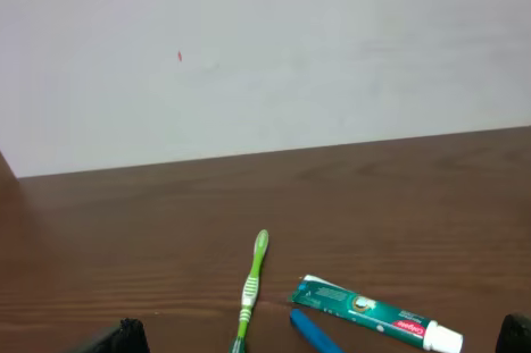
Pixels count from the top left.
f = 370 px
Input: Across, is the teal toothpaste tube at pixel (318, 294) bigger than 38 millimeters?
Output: No
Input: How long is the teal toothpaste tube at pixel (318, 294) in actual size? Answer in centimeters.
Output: The estimated length of the teal toothpaste tube at pixel (318, 294) is 14.0 centimeters.
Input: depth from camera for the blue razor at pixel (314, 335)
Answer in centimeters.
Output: Measured from the camera, the blue razor at pixel (314, 335) is 27.9 centimeters away.
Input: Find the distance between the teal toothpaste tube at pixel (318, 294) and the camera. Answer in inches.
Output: The depth of the teal toothpaste tube at pixel (318, 294) is 12.5 inches.
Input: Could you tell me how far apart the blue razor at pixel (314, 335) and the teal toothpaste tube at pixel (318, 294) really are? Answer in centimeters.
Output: The segment joining the blue razor at pixel (314, 335) and the teal toothpaste tube at pixel (318, 294) has a length of 4.4 centimeters.
